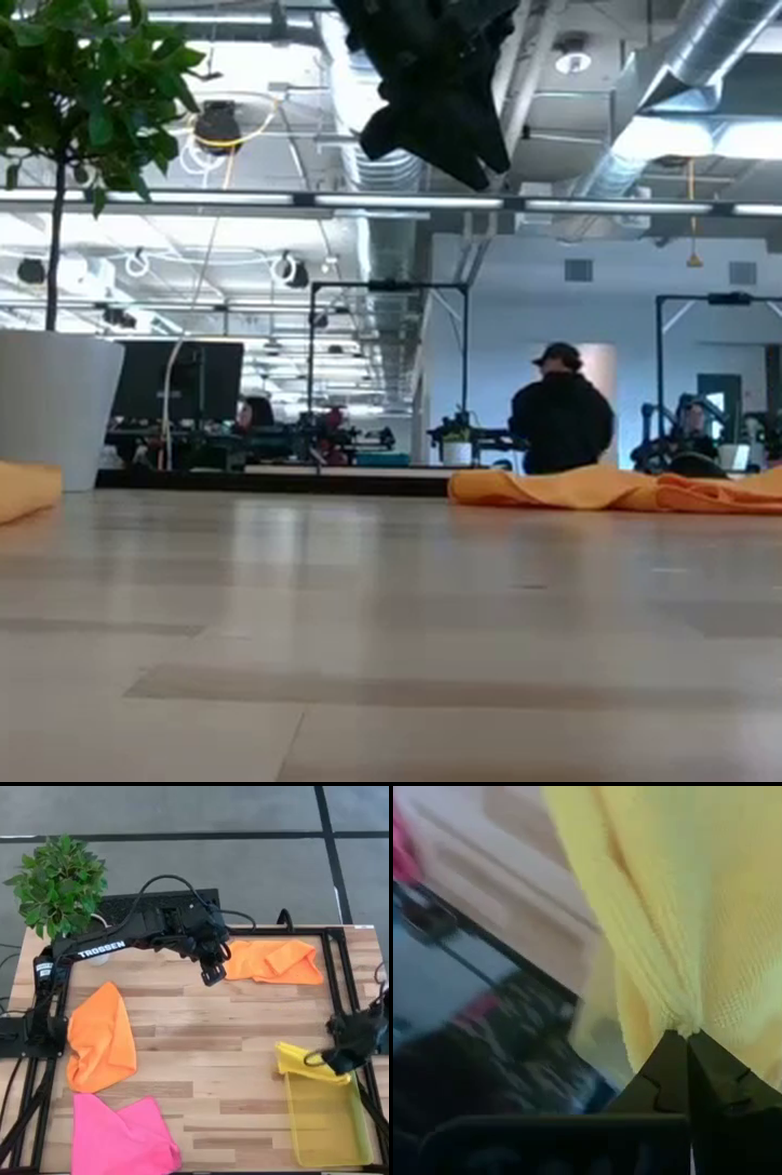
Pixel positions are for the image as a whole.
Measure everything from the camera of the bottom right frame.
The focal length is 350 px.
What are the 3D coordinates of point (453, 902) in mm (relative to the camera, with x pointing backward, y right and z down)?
(-462, -161, -96)

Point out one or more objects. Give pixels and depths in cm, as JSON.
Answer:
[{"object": "yellow towel", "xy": [691, 1015], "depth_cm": 10.6}]

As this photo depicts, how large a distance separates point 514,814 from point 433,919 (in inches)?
7.28

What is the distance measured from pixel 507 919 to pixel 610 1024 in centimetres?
17.7

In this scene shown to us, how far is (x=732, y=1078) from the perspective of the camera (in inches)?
2.66

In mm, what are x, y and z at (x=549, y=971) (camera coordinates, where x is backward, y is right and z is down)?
(-421, -42, -11)

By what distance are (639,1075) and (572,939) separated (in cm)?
30.0

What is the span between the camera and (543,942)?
0.400 meters

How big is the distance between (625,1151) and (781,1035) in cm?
12.2

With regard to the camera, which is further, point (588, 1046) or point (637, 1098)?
point (588, 1046)

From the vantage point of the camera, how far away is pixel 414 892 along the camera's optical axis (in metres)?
0.492

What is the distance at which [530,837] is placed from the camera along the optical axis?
12.88 inches

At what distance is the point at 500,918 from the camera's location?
424mm

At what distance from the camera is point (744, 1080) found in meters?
0.066

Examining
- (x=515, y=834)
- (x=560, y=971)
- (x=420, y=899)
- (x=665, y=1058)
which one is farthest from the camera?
(x=420, y=899)

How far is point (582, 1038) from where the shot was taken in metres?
0.339

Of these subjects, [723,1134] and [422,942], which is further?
[422,942]

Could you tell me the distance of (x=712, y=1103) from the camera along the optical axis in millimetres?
64
